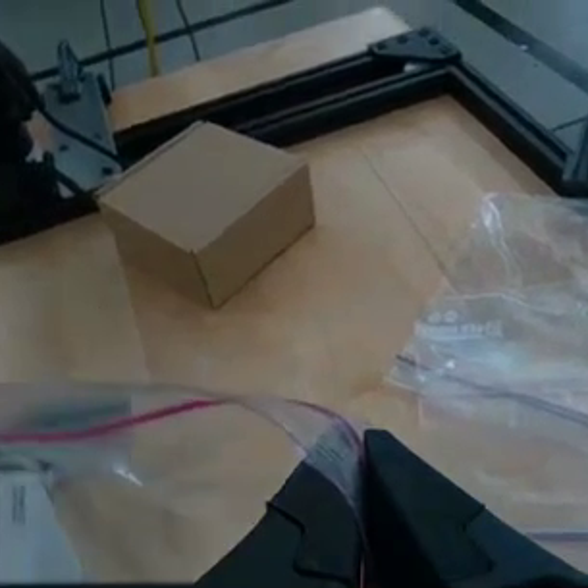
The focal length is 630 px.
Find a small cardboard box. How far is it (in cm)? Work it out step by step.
Location: (211, 205)
Opposite edges: (139, 267), (277, 149)
Span in the image = sqrt((277 - 139)^2 + (267 - 149)^2) = 182 px
Physical span ≈ 12.4 cm
Depth = focal length * physical span / span in the image = 630 * 12.4 / 182 = 42.9 cm
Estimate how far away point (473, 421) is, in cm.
33.0
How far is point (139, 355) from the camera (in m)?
0.398
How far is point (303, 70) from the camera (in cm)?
55.2
